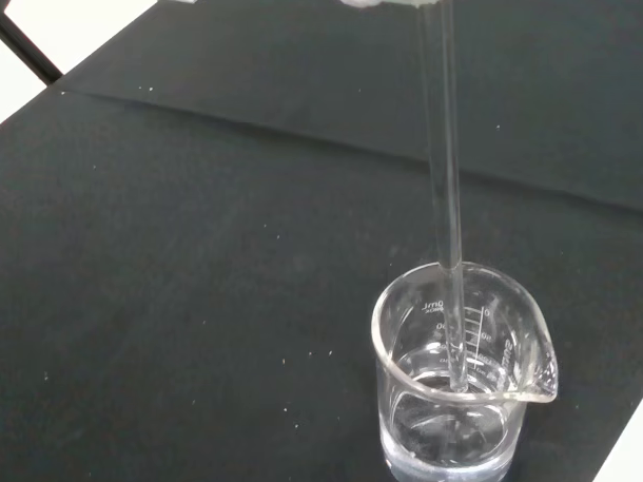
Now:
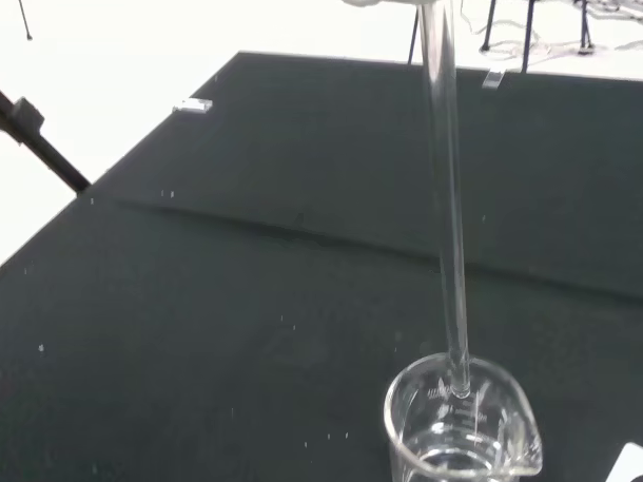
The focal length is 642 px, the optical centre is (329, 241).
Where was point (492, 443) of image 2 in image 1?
[495, 367]
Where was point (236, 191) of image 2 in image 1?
[223, 89]
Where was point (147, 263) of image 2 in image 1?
[119, 161]
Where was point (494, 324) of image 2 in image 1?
[503, 242]
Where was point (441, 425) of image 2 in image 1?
[437, 345]
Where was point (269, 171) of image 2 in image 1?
[261, 69]
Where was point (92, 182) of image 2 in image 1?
[64, 73]
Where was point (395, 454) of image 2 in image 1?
[383, 373]
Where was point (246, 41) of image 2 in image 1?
out of view
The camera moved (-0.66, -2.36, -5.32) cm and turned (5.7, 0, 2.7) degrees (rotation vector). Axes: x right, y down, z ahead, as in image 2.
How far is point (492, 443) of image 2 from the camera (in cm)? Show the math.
Match in image 1: (495, 367)
Lens distortion: small
Without the rotation = (495, 367) rotated by (-5.7, 0, -2.7) degrees = (506, 427)
Disparity in y = 427 - 443 = -16 px
Pixels from centre = 427 - 241 = 186 px
Depth = (focal length * move down - pixels from centre * move ahead) / disparity = (642 * (-2.36) - 186 * (-5.32)) / (-16) = (-1515.12 - (-989.52)) / (-16) = -525.6 / (-16) = 32.9 cm
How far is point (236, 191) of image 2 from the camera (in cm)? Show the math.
Match in image 1: (223, 89)
Lens distortion: small
Without the rotation = (223, 89) rotated by (-5.7, 0, -2.7) degrees = (219, 160)
Disparity in y = 160 - 191 = -31 px
Pixels from centre = 160 - 241 = -81 px
Depth = (focal length * move down - pixels from centre * move ahead) / disparity = (642 * (-2.36) - (-81) * (-5.32)) / (-31) = (-1515.12 - 430.92) / (-31) = -1946.04 / (-31) = 62.8 cm
